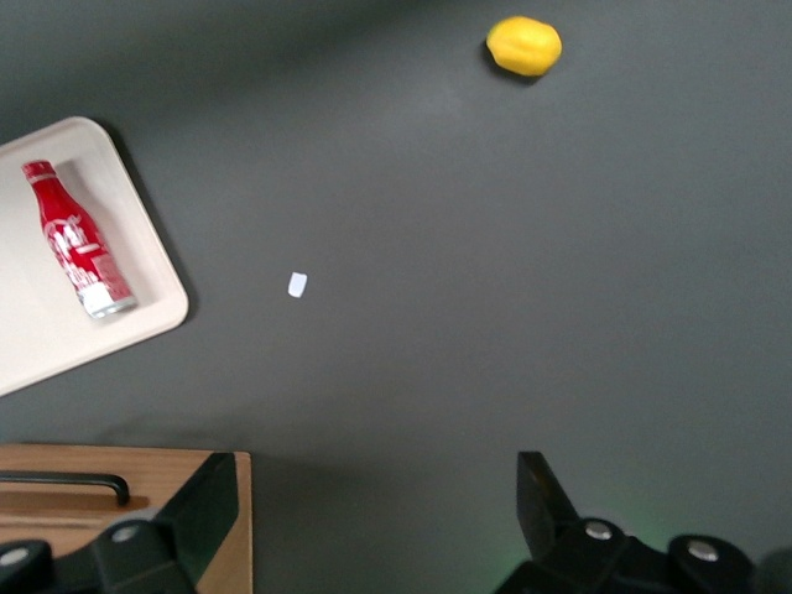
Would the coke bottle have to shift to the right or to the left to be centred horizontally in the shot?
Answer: right
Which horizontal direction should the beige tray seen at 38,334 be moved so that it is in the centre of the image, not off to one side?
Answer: right
